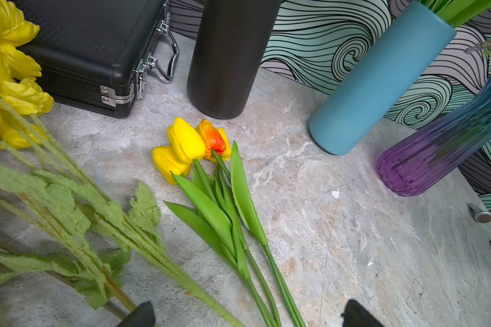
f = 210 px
Q1. Is it correct to say that the purple vase seen at x=416, y=163 sits farther from the camera than the yellow bloom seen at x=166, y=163?
A1. yes

Q2. Moving the yellow bloom the greatest distance sideways to touch a side border, which border, left or right, would it touch?
A2. right

Q3. Counting pixel columns from the left edge, does the yellow bloom sit in a lower-numbered column than the blue vase seen at x=418, y=35?
A3. yes

Q4. Counting pixel columns from the left edge, does the blue vase seen at x=418, y=35 come before the middle column?
A4. no

Q5. If you set aside whichever of the purple vase seen at x=416, y=163 and the blue vase seen at x=418, y=35 is farther from the camera, is the purple vase seen at x=416, y=163 what remains?
A5. no

